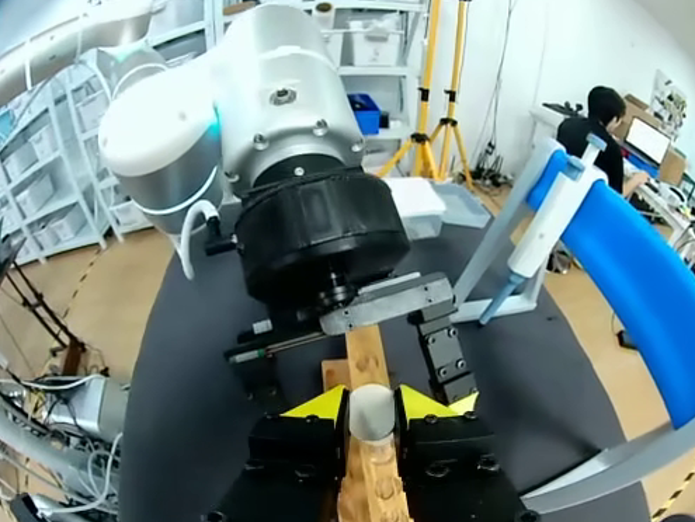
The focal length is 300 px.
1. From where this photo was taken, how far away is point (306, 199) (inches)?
The depth is 3.7 inches.
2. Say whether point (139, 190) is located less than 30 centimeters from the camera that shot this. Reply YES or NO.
YES
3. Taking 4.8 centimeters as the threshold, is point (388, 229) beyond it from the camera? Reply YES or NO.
YES
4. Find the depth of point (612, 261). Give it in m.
Point (612, 261) sits about 0.158 meters away.
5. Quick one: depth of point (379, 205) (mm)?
About 101 millimeters from the camera.
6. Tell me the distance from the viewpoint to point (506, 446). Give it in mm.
256 millimeters from the camera.
